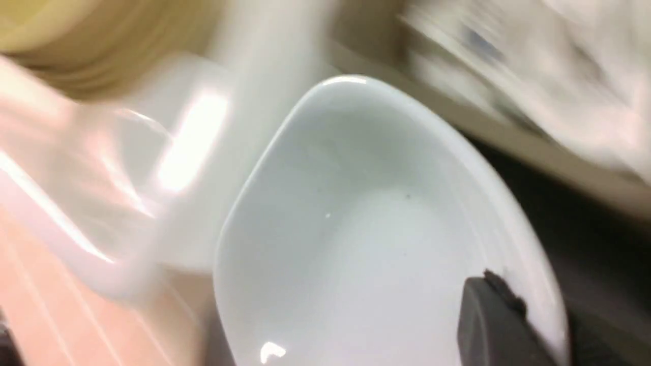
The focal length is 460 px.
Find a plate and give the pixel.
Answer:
(356, 229)

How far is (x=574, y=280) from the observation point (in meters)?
0.295

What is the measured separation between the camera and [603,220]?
0.295 meters

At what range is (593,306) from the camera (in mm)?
286

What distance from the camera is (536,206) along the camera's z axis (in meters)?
0.316

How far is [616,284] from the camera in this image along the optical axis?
0.935 feet

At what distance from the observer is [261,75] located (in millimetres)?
338

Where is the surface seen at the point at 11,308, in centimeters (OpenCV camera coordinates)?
(-30.6, 11.1, 43.7)

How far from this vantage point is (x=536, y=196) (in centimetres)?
31.7

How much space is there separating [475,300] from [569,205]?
0.793ft

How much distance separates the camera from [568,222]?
0.305 metres

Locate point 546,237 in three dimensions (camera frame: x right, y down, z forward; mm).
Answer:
(141, 31, 308)
